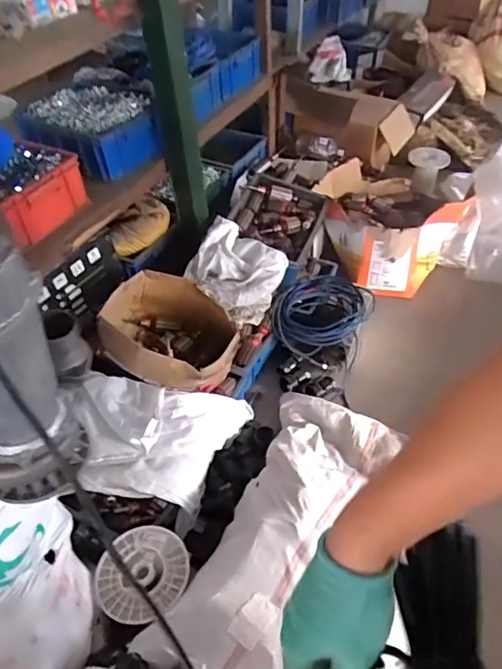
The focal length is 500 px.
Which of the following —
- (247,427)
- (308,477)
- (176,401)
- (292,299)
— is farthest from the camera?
(292,299)

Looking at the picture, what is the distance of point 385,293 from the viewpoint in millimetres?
2021

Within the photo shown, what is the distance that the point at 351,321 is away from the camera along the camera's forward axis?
171.3 cm

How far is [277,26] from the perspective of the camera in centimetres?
220.8

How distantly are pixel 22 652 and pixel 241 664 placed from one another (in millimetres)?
401

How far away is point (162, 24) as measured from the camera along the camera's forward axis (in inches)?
52.31

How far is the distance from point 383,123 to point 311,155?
403 millimetres

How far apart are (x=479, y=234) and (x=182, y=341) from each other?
1340mm

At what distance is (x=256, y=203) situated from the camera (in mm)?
1907

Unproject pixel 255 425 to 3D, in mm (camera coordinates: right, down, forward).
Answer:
(14, 286, 1581)

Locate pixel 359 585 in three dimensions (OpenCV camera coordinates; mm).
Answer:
(76, 175, 351)

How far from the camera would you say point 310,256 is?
2.099 meters

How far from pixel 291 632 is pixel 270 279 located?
133.8cm

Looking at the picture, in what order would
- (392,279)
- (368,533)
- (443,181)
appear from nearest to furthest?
(368,533), (392,279), (443,181)

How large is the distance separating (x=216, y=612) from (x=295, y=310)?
1.041 m

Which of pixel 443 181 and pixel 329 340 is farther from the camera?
pixel 443 181

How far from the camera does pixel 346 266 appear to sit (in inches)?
82.81

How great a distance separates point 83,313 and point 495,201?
1.664 meters

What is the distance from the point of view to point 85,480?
129.5 centimetres

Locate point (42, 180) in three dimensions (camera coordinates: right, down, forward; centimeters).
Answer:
(-53.2, -39.3, 128.5)

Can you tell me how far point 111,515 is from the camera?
4.249 feet

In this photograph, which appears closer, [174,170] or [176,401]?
[176,401]
